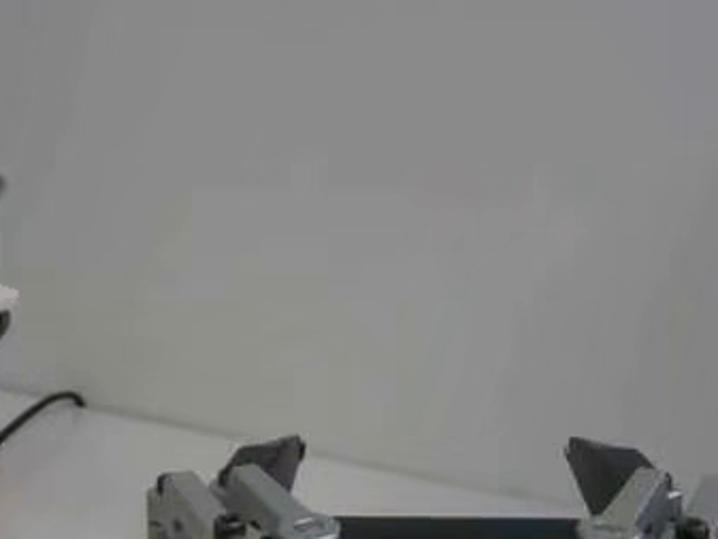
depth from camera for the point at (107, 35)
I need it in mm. about 566 mm
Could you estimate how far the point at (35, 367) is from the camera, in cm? about 63.4 cm
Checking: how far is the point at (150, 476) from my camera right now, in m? about 0.526 m
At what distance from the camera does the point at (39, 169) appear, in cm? about 59.9 cm
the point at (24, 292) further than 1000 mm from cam no
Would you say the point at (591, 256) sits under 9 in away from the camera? no
